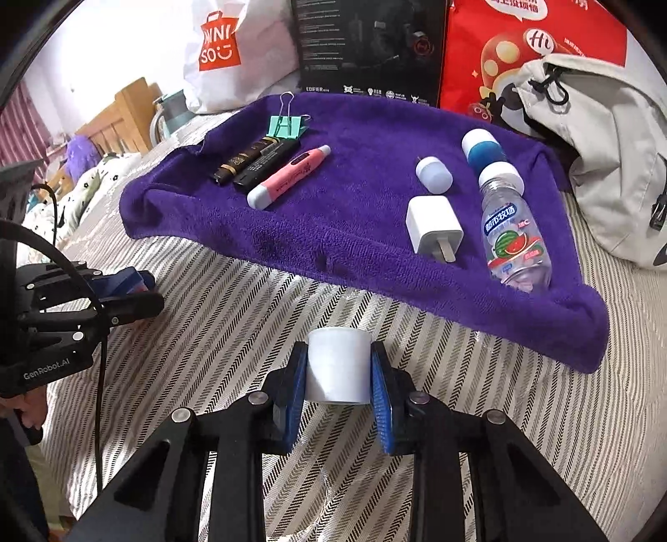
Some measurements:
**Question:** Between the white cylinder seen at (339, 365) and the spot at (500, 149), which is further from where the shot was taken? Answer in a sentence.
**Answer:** The spot at (500, 149) is the more distant one.

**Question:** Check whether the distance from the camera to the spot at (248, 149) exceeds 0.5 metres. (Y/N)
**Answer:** N.

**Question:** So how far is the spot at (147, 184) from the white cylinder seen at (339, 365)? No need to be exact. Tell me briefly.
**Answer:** 0.22 metres or so.

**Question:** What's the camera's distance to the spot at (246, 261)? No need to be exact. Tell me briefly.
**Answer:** Looks like 0.16 metres.

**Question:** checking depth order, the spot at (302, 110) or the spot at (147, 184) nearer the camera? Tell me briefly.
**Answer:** The spot at (147, 184).

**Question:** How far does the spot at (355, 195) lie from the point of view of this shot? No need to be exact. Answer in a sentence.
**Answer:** It's 0.18 metres away.

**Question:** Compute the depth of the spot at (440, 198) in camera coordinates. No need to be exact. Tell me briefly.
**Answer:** 0.14 metres, roughly.

